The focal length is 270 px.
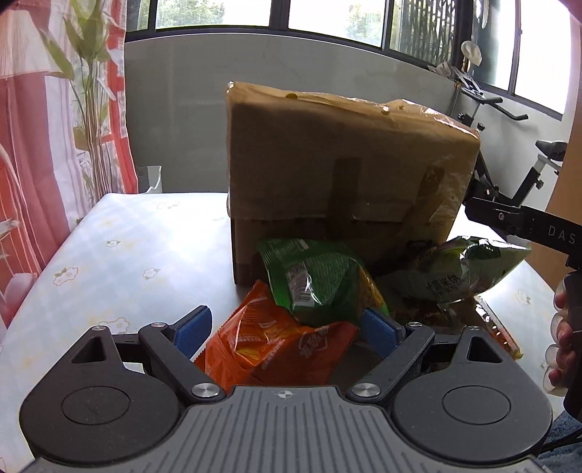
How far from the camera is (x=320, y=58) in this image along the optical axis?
128.8 centimetres

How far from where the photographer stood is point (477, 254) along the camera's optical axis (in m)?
0.225

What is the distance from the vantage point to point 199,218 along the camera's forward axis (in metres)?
0.467

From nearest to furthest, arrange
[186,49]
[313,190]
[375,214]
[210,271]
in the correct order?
[313,190]
[375,214]
[210,271]
[186,49]

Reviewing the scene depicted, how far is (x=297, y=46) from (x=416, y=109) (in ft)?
4.044

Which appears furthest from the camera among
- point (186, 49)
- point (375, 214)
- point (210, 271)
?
point (186, 49)

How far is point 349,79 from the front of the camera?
1400 millimetres

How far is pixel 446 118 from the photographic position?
31.4 centimetres

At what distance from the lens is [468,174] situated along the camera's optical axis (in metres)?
0.284

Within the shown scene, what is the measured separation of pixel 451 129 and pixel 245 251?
0.276 meters

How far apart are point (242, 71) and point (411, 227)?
1.354 meters

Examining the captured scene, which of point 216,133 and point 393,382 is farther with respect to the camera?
point 216,133

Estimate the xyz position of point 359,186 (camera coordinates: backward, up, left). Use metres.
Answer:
(-0.273, 0.062, -0.077)

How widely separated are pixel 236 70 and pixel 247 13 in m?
0.421

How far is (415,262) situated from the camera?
0.294 metres

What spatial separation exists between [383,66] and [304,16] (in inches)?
23.40

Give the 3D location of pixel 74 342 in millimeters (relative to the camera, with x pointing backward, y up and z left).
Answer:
(-227, -111, 242)

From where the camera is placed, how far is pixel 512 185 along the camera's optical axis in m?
1.267

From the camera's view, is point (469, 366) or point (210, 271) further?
point (210, 271)

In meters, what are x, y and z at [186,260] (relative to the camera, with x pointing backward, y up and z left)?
(-0.369, -0.021, 0.140)

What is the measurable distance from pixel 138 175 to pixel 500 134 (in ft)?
7.119

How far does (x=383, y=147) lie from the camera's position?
0.248 m

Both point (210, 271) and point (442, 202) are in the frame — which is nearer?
point (442, 202)
